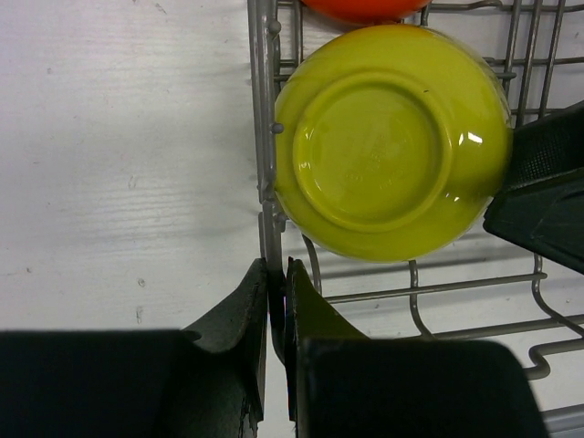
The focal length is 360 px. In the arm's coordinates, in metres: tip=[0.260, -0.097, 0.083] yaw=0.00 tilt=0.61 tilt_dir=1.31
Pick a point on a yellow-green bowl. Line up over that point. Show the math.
Yellow-green bowl: at (394, 141)
Going straight down, the gripper lands at: (278, 280)
Gap right in the picture ≈ 0.047 m
Gap up in the picture ≈ 0.057 m
Picture right, in the arm's axes = (cos(yaw), sin(yaw)) = (cos(0.00), sin(0.00)) = (1.000, 0.000)
Picture up, in the arm's axes = (-sin(yaw), cos(yaw)) = (0.000, 1.000)
Move = gap right × picture right + gap up × picture up = 0.047 × (1.000, 0.000) + 0.057 × (0.000, 1.000) = (0.047, 0.057) m
Target = tip + move = (0.260, -0.097) + (0.047, 0.057) = (0.307, -0.040) m
Length of the move = √(0.047² + 0.057²) = 0.074 m
Lined up before moving (within 0.02 m)? 0.074 ≥ 0.02, so no
